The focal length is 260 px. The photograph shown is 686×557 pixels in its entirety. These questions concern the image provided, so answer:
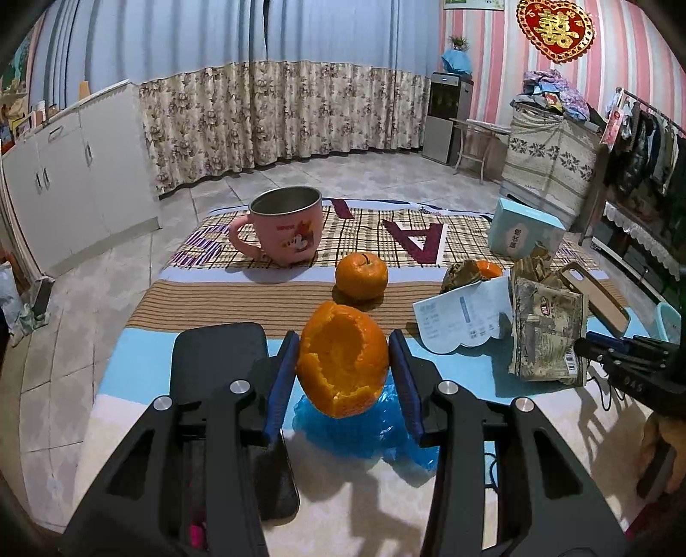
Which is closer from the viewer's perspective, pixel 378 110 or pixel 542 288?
pixel 542 288

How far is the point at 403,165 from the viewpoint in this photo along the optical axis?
232.3 centimetres

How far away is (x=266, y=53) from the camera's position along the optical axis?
4.789 feet

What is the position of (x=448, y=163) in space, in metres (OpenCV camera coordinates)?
(1.130, -1.160, 2.506)

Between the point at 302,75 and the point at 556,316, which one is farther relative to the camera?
the point at 302,75

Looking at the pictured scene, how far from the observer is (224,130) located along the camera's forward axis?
1699mm

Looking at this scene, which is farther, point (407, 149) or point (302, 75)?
point (407, 149)

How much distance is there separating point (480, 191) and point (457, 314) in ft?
7.108

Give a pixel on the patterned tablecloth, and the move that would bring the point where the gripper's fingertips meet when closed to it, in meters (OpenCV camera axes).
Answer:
(142,372), offset (-0.170, 0.051, 0.035)

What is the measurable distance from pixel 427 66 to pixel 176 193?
2824mm

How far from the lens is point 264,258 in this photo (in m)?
0.299

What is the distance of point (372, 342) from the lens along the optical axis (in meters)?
0.102

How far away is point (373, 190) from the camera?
1.757m

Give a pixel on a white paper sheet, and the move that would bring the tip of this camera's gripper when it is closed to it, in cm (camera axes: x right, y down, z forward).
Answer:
(467, 317), offset (10.7, 0.4, 7.8)

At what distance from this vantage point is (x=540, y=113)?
1318 millimetres

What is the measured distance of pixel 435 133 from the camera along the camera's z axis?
2.462m

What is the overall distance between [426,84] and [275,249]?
120.09 inches

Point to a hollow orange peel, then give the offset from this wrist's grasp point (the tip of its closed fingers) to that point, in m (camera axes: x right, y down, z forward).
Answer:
[343,360], offset (0.000, 0.000, -0.030)

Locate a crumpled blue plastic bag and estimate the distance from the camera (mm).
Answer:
(377, 428), 126 mm

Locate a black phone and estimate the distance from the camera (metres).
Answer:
[218, 372], 0.165 metres

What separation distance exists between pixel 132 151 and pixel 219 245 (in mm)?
1371

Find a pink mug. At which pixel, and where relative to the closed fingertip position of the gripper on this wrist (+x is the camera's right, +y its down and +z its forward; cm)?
(284, 229), offset (-5.6, -7.7, 12.1)

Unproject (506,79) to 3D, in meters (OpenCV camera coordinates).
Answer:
(1.619, -1.919, 1.710)
